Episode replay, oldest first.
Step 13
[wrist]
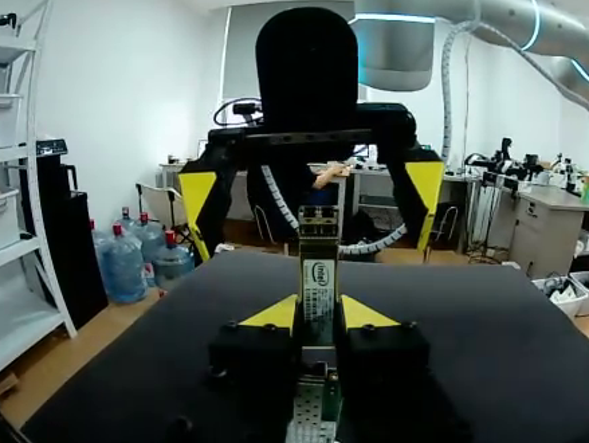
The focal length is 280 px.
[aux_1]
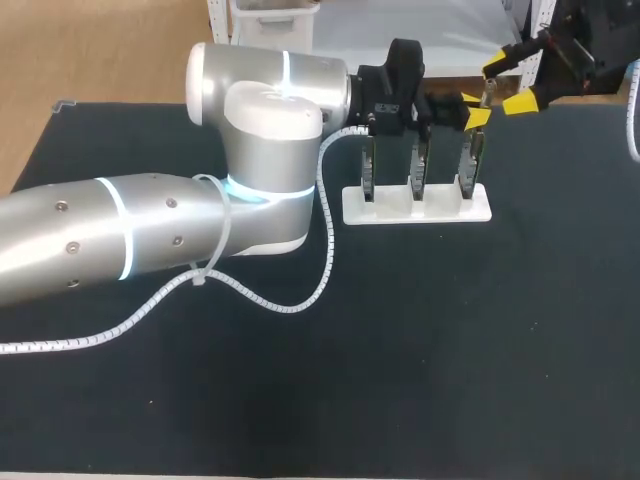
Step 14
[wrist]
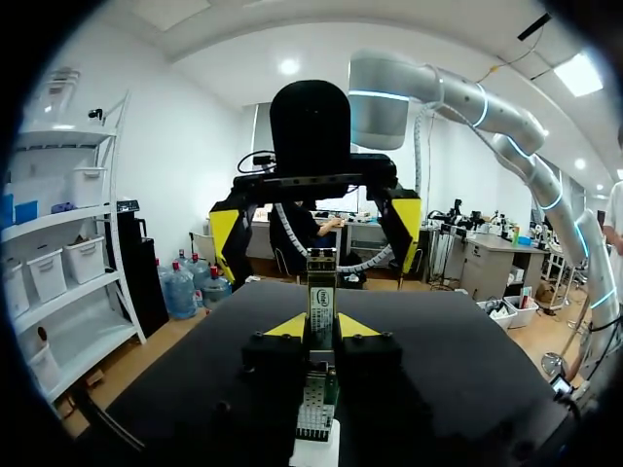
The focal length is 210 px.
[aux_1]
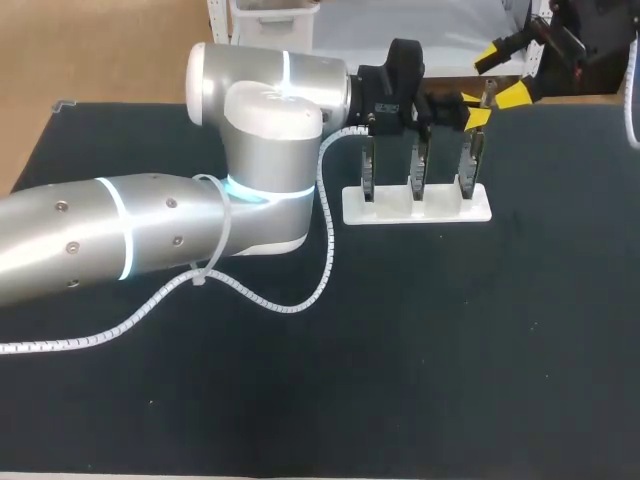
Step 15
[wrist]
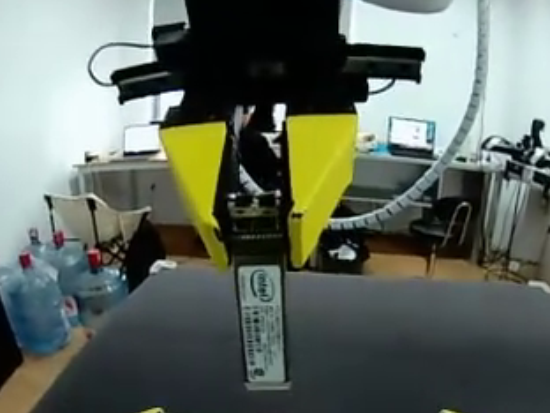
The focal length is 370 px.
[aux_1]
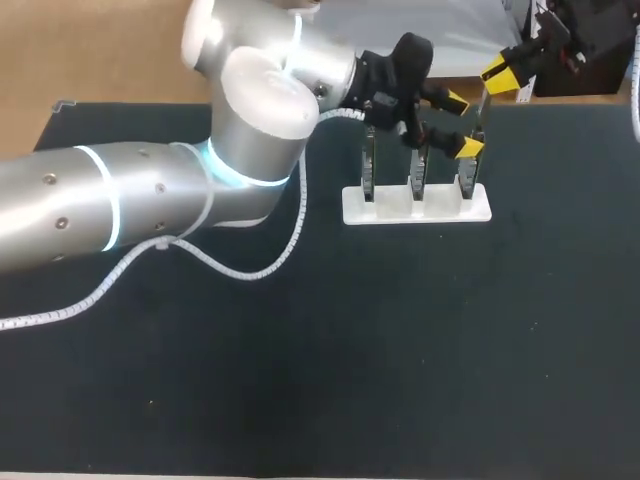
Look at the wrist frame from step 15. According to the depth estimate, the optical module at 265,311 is 12.1 centimeters from the camera.
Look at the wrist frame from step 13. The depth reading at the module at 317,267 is 10.2 centimeters.
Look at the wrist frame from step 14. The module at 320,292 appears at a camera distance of 9.9 centimeters.
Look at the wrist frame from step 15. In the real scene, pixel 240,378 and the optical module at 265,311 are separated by 26.7 centimeters, point to point.
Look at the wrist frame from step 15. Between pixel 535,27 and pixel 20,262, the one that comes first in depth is pixel 20,262.
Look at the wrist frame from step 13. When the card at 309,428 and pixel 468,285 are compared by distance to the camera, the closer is the card at 309,428.
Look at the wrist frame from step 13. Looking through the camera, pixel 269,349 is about 7.0 centimeters away.
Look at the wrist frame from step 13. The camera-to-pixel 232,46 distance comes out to 273.4 centimeters.
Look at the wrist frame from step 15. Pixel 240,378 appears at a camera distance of 34.7 centimeters.
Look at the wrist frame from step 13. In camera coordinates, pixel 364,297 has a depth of 45.1 centimeters.
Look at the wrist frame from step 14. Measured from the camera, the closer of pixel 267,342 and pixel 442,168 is pixel 267,342.
